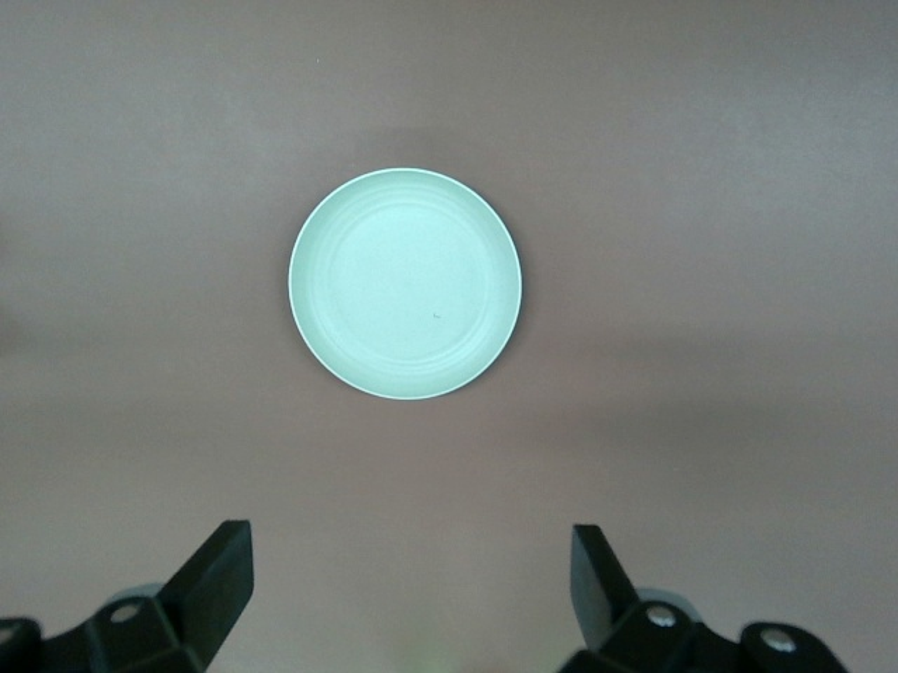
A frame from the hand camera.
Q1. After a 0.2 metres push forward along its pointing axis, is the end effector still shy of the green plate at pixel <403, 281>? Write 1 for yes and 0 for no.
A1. 1

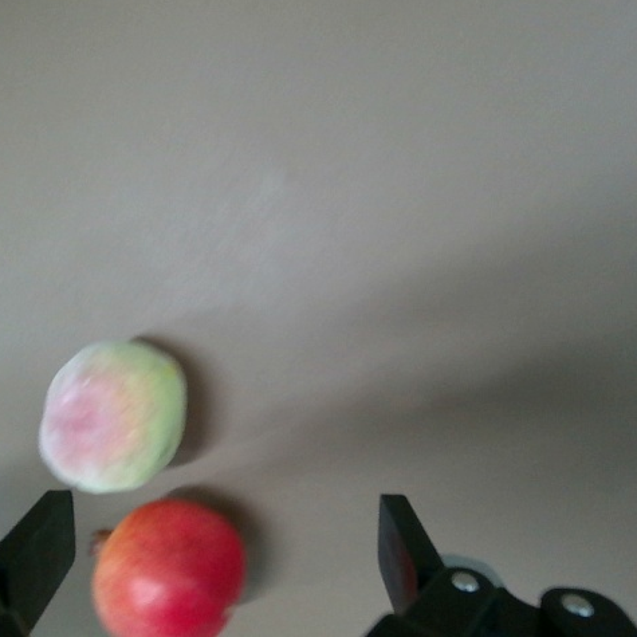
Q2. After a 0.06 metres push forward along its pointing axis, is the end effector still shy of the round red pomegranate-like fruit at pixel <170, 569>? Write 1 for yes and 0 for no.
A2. 1

